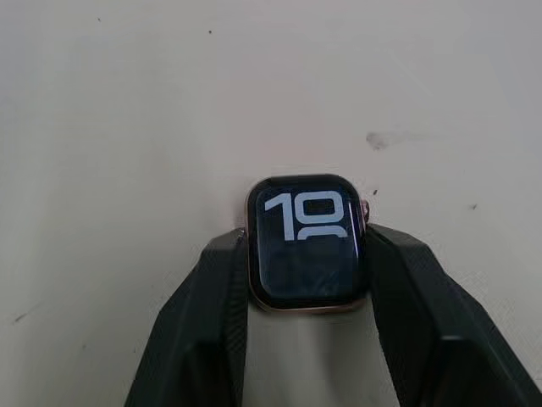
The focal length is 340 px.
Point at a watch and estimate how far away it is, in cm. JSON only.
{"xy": [306, 220], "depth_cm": 9.6}
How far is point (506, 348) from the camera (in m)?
0.060
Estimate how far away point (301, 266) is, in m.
0.092
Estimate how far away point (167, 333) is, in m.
0.061
